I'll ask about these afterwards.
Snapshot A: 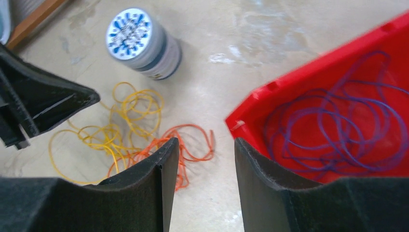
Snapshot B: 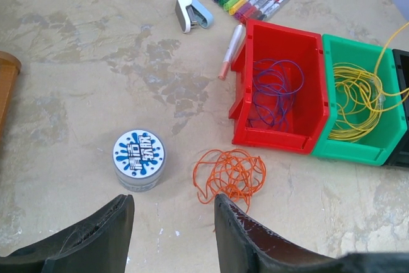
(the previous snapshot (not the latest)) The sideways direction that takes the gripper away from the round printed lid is right.
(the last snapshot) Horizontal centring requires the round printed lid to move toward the right.
